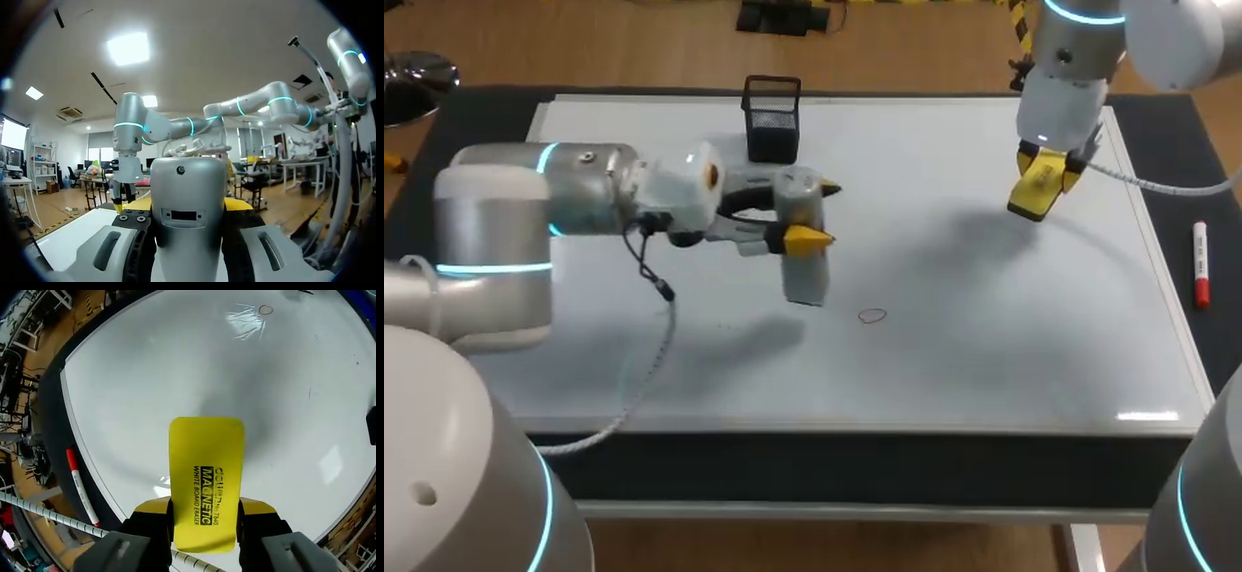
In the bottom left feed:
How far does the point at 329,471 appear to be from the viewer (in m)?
0.153

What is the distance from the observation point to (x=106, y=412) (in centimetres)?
19.6

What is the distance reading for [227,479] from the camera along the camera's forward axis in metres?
0.094

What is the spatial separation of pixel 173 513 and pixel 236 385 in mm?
156

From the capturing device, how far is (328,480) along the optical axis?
0.500ft

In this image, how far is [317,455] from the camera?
0.517 feet

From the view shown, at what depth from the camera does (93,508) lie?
0.203 m

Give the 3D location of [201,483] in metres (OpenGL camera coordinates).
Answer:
(0.008, -0.034, -0.095)

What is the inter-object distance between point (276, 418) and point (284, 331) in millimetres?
152

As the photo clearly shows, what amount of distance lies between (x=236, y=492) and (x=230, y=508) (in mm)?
13

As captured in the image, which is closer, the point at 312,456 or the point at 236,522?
the point at 236,522

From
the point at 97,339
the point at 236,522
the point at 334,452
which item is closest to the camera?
the point at 236,522

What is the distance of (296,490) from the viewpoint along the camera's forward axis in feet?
0.529

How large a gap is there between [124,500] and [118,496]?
0.036 feet

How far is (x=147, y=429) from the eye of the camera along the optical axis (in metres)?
0.187

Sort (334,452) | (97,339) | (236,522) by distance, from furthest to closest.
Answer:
(97,339) > (334,452) > (236,522)

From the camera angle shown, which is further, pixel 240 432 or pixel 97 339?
pixel 97 339

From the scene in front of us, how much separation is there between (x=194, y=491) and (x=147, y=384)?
0.493ft

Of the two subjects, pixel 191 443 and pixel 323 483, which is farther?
pixel 323 483

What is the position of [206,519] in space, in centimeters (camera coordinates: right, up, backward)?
(1.2, -6.3, -9.3)

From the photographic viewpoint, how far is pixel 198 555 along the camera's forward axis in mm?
176

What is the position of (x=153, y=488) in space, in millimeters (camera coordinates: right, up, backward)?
(-46, -75, -185)

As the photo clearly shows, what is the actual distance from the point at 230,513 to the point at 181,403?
0.134m
